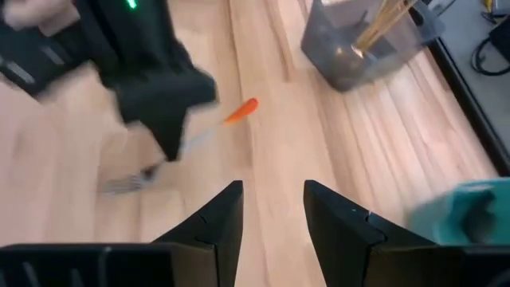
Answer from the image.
Input: Sideways distance, fingertips to the orange-handled fork near (209, 127)?
1. left by 7.0 cm
2. right by 7.0 cm
Output: 1
Input: find the forward offset of the orange-handled fork near (209, 127) from the fingertips along the gripper's pointing direction
1. 23.9 cm
2. 36.7 cm
Output: 1
